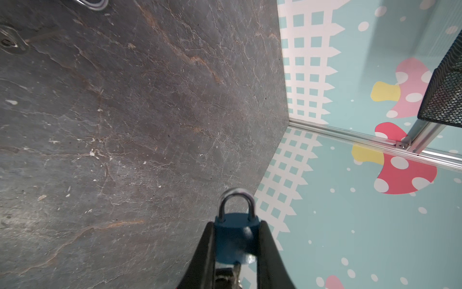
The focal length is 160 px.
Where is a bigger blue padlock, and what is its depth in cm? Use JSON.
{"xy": [236, 226], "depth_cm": 8.5}
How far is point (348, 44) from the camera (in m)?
0.443
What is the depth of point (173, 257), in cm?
34.5
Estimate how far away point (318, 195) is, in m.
0.603
